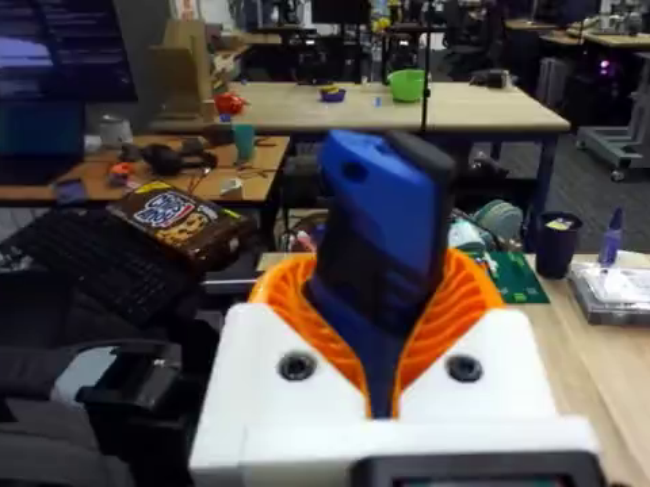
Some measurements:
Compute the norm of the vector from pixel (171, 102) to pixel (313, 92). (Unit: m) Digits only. 0.74
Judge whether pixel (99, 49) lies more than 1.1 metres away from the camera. yep
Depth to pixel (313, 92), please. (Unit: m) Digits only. 2.47
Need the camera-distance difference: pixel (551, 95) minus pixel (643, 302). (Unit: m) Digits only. 3.31
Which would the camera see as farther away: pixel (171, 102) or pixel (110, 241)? pixel (171, 102)
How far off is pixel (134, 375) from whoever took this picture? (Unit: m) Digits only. 0.38
